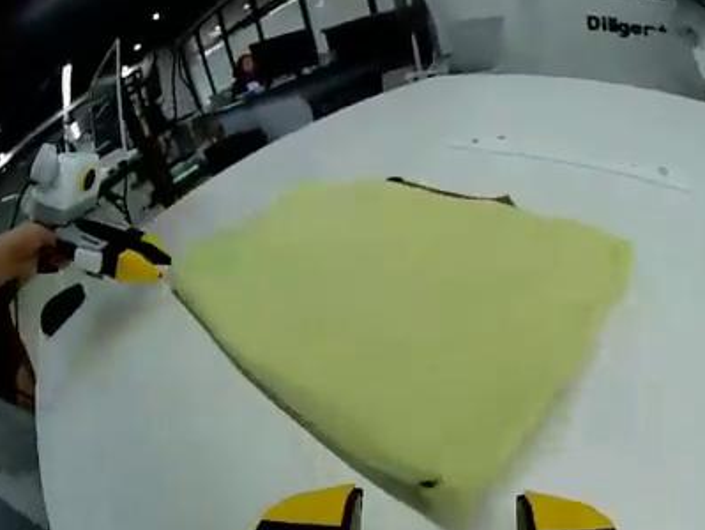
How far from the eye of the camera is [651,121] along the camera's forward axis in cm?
41.6

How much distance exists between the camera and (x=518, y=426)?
0.434 ft

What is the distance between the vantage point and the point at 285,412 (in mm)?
185

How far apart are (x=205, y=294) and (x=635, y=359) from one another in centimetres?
31.6

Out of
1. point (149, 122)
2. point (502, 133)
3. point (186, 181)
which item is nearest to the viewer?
point (502, 133)

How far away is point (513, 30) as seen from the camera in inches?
79.54

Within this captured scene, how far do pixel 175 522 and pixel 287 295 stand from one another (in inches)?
6.47

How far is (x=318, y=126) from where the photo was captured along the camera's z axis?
2.531 ft

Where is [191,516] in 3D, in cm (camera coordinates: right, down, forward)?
(-9.1, 12.1, 14.7)

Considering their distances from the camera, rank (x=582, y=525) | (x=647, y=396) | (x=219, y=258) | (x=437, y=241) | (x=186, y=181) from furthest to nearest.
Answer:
(x=186, y=181)
(x=219, y=258)
(x=437, y=241)
(x=647, y=396)
(x=582, y=525)

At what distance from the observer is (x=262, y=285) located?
28.3 cm

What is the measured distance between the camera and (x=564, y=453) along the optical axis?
0.120 metres

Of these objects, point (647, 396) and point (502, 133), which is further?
point (502, 133)

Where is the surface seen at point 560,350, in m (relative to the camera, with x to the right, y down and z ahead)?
(0.099, 0.039, 0.154)

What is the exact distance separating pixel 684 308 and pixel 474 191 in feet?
0.687

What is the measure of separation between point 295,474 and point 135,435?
13.7 cm

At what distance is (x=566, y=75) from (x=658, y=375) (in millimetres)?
2606

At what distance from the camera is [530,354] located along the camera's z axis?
159 mm

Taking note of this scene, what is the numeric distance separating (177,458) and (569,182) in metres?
0.376

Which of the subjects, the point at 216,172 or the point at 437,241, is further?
the point at 216,172

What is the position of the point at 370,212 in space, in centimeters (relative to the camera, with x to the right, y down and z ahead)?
(1.5, -4.6, 32.9)

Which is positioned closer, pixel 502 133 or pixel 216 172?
pixel 502 133

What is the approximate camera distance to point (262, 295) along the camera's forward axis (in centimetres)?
27.2
